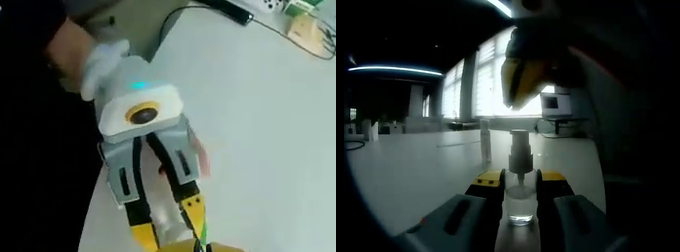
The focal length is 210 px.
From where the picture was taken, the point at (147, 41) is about 145.0cm away.
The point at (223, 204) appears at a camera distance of 25.1cm.
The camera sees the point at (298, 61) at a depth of 41.3cm.
